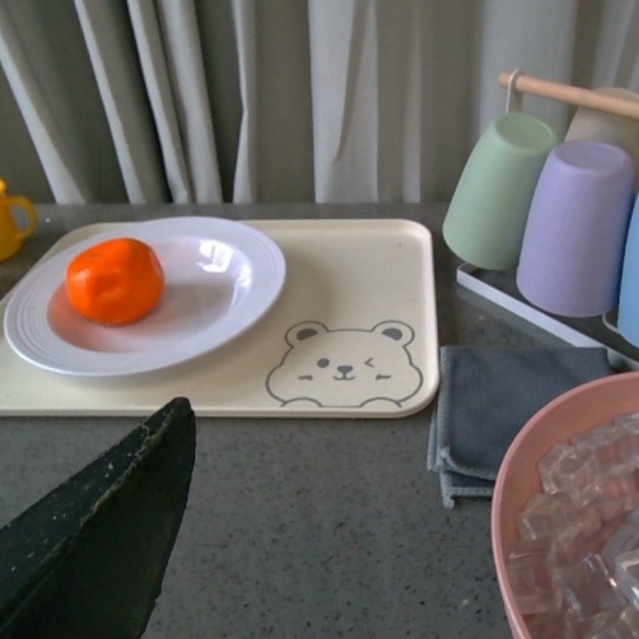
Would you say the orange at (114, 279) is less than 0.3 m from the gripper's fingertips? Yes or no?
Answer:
No
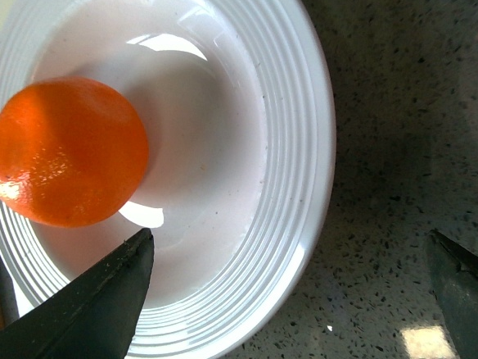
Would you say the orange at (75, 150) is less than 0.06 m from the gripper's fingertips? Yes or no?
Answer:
No
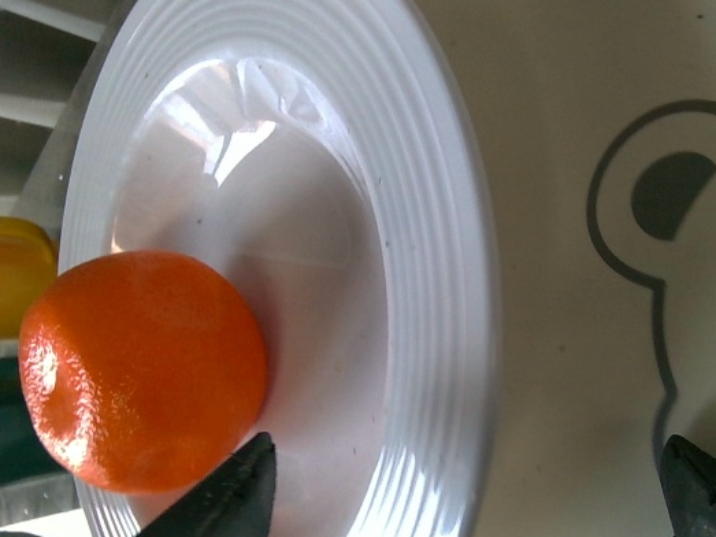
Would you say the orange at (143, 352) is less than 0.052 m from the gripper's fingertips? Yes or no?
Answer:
No
